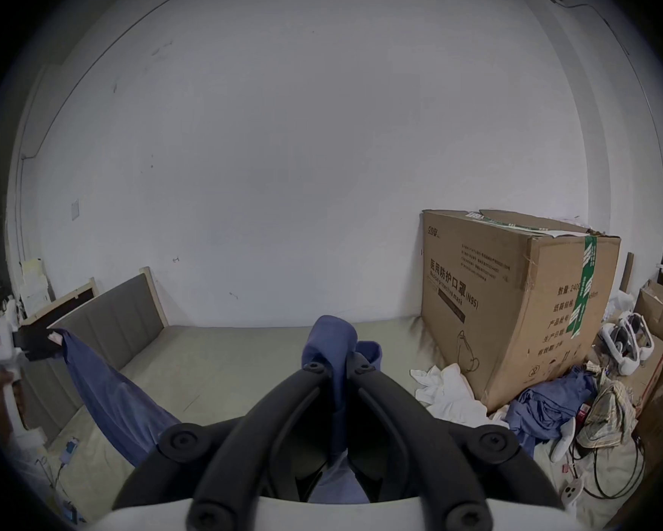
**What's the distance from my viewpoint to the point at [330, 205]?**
87.5 cm

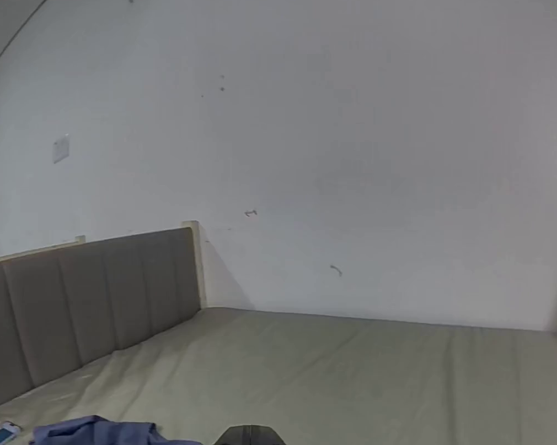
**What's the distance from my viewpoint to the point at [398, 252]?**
103.5 cm

